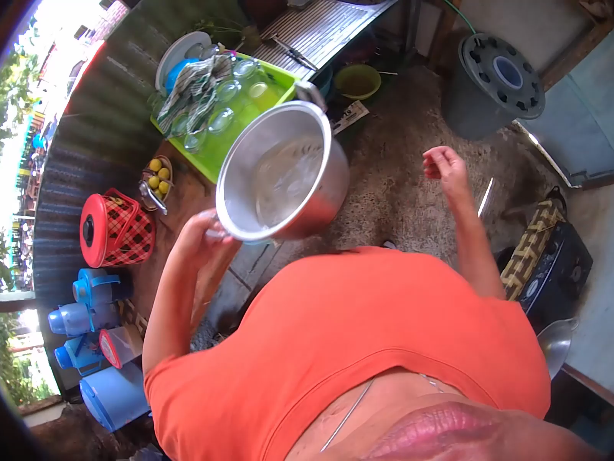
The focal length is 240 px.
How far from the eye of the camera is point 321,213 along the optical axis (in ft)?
1.12

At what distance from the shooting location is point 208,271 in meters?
0.64

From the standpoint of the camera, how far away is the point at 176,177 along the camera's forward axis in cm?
67.4

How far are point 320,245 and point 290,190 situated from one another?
3.264ft

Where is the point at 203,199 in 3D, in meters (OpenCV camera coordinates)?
(-0.297, -0.085, 0.627)

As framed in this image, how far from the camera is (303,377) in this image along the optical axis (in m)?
0.16

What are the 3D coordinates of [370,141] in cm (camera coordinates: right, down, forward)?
(38.7, -55.6, 135.7)

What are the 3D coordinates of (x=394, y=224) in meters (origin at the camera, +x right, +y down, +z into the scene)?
(0.506, -0.032, 1.310)

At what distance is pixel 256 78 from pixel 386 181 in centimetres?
101.1

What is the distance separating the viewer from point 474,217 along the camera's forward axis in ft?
1.04

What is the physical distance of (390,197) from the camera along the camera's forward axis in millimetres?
1323

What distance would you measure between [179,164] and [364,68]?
0.97 metres

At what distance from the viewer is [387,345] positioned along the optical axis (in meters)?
0.17

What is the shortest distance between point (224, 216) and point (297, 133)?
0.740ft

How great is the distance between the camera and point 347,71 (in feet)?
3.29

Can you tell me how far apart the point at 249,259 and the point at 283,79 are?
97.1cm

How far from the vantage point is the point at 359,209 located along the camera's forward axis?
1.38 m

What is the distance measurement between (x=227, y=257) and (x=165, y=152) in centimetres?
44.3
